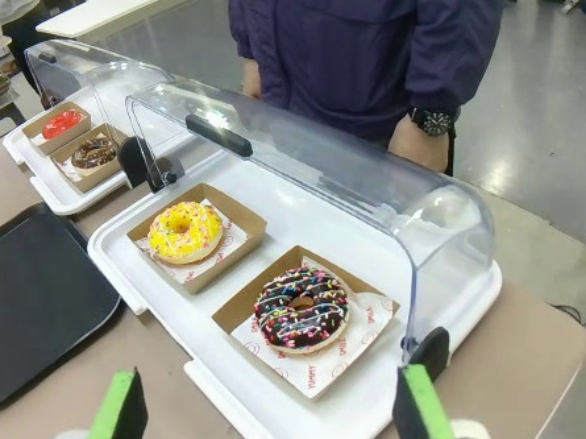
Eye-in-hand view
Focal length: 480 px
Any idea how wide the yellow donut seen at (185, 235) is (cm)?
9.0cm
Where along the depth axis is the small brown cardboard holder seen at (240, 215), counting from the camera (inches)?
23.1in
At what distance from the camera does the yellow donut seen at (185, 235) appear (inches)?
22.2in
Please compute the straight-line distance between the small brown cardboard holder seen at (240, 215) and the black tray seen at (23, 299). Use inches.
12.9in
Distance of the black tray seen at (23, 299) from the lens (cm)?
62.2cm
